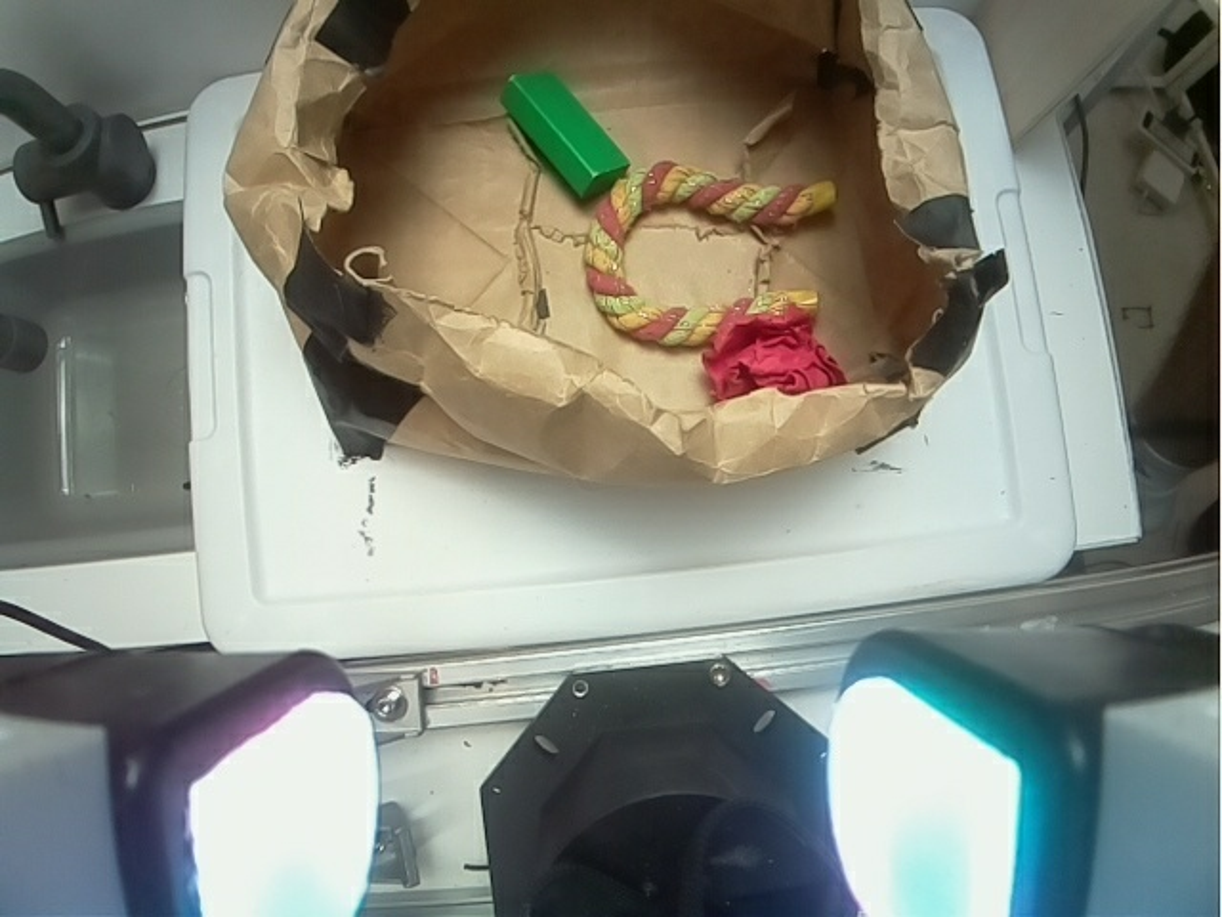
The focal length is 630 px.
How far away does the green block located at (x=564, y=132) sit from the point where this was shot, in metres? approximately 0.276 m
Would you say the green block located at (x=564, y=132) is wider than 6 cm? no
